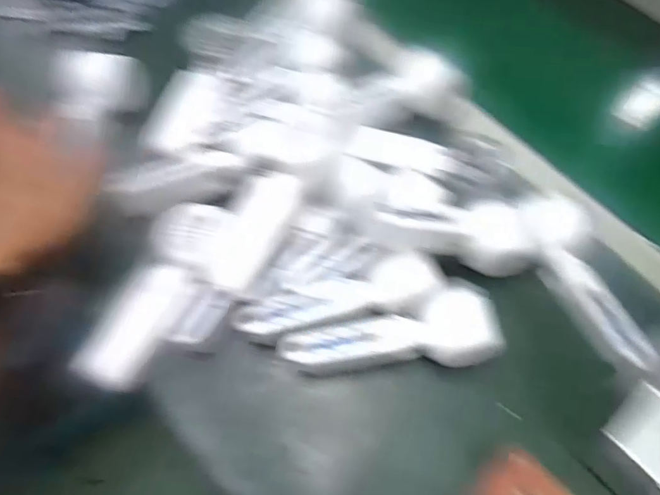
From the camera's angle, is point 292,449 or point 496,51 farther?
point 496,51

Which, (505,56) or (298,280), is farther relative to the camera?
(505,56)

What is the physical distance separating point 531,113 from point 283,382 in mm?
717

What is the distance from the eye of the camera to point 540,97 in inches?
34.30

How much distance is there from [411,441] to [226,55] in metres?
0.42

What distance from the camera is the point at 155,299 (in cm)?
43.2

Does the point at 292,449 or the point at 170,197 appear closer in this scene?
the point at 292,449

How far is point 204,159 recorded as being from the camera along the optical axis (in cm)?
49.6

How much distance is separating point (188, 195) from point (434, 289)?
238mm

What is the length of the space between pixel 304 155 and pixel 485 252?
0.636 feet

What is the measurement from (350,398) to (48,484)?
2.703 feet

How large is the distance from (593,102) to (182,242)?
2.404 ft

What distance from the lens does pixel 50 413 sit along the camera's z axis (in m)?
0.96

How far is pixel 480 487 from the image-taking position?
36.3cm

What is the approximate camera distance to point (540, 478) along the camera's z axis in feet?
1.17

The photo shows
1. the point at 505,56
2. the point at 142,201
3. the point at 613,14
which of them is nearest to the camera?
the point at 142,201

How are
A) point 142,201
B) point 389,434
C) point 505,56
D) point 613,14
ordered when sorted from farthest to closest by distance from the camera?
point 505,56 → point 613,14 → point 142,201 → point 389,434

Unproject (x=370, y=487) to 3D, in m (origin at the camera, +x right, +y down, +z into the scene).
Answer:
(0.032, 0.187, 0.389)

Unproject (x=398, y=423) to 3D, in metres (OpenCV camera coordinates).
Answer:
(0.056, 0.143, 0.404)

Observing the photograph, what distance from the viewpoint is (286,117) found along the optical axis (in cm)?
49.3

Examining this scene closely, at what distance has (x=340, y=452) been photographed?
0.41 metres

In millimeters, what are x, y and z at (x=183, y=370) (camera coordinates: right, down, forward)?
(-119, 101, 422)

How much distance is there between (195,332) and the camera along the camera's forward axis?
16.61 inches
